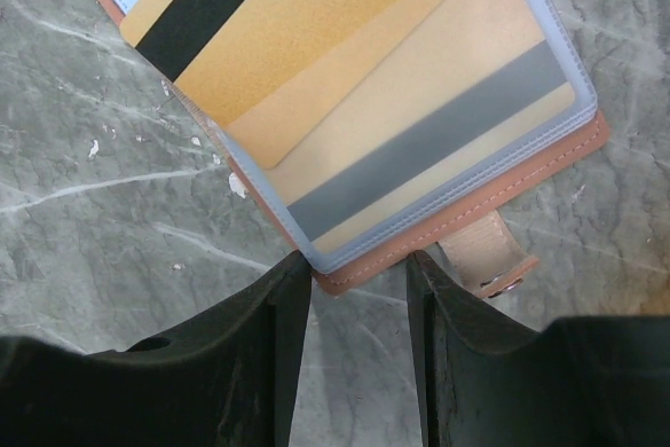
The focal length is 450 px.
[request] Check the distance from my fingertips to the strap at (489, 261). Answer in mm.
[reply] Approximately 42 mm.
